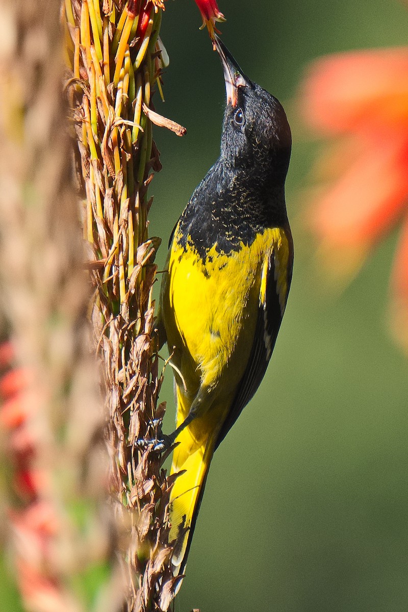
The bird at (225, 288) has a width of 5 centimeters.
